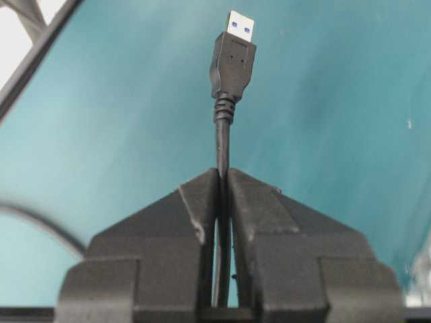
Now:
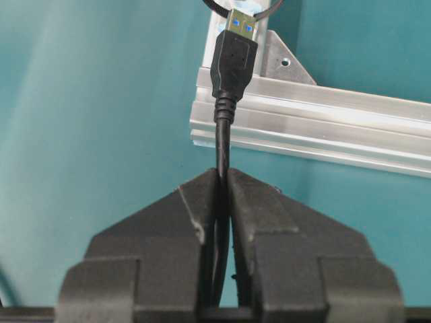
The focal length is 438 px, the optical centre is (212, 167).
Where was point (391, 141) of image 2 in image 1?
out of view
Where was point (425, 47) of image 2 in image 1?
out of view
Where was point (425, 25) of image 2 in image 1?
out of view
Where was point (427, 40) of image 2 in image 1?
out of view
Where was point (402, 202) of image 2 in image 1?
out of view
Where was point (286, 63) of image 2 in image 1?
out of view
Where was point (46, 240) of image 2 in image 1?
out of view
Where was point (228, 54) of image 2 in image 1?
moved
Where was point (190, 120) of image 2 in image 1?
out of view
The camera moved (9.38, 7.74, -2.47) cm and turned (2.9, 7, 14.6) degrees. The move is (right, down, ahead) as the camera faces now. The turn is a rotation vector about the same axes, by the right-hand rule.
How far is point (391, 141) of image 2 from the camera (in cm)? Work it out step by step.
Same point in image 1: out of view, so can't triangulate
Depth ≈ 21.6 cm
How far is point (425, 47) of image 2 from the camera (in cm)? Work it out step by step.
Same point in image 1: out of view, so can't triangulate
Depth ≈ 26.0 cm
